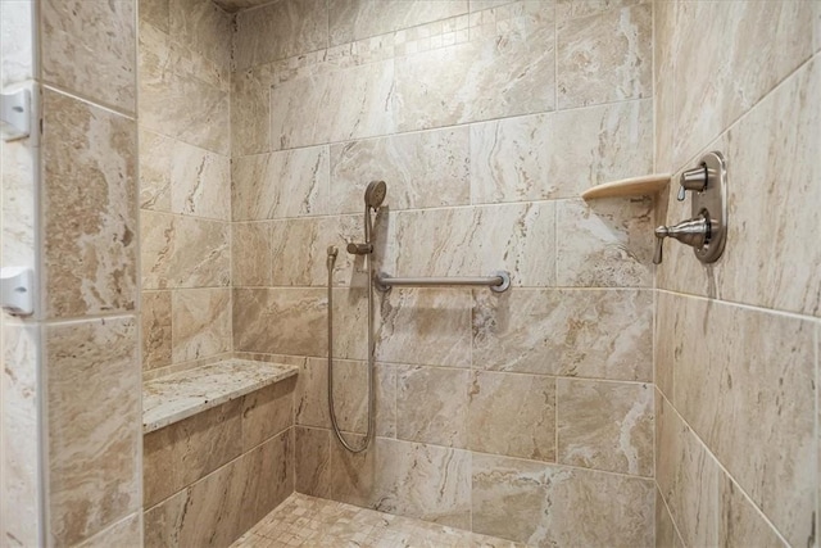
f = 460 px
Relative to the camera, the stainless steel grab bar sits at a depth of 1.6 meters.
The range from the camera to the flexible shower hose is 1.8 meters.
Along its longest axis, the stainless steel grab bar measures 0.5 meters.
